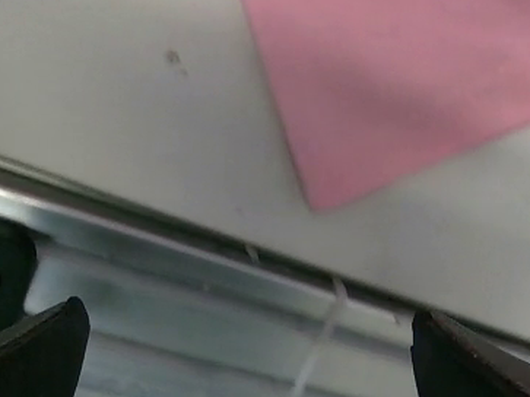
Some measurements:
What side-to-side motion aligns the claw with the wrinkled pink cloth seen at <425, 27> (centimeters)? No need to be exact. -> right by 5cm
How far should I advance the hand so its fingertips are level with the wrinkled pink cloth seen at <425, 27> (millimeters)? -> 77mm
